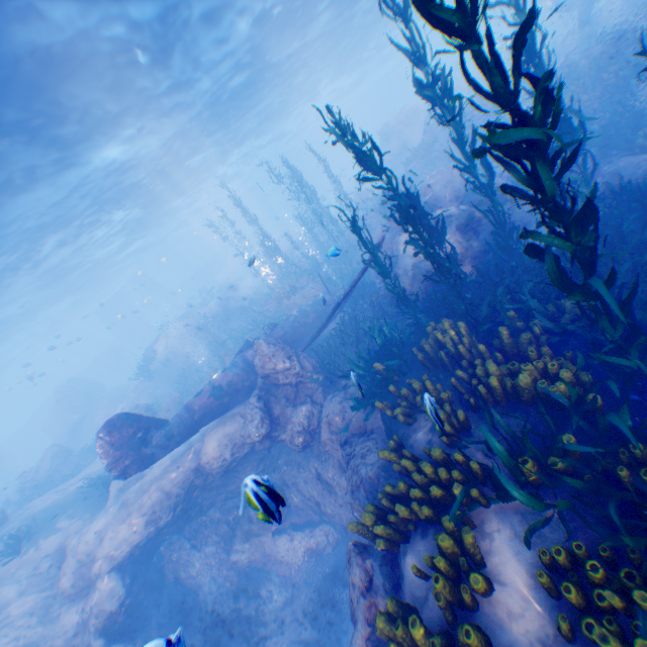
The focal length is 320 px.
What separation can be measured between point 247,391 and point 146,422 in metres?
3.44

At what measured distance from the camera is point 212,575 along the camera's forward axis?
456 inches

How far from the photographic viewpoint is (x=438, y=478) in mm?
4500

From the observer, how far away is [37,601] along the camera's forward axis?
1068cm

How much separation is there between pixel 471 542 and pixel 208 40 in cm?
2016

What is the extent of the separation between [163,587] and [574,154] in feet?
54.9

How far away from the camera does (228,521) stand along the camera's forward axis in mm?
12203

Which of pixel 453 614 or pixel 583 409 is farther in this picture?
pixel 583 409

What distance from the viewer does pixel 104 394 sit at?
31.9 metres

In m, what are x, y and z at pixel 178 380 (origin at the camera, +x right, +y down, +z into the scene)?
(-10.11, 3.98, 22.55)

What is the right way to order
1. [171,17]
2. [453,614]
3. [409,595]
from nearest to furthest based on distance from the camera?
[453,614] < [409,595] < [171,17]

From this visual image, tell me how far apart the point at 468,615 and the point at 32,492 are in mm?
24775

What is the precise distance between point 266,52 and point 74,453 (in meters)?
29.9

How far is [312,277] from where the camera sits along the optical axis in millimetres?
19766

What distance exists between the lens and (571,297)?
12.0 ft

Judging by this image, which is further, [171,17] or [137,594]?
[171,17]

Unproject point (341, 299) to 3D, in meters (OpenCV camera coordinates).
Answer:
(0.56, -0.75, 10.23)

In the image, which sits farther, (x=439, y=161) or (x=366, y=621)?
(x=439, y=161)

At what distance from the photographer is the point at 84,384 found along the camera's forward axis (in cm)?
3441

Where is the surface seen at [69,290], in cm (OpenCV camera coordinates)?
(-2807, -363, 3572)

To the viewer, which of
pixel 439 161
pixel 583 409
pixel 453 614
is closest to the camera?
pixel 453 614

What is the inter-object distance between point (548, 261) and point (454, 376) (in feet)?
10.6

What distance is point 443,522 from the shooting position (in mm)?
3844
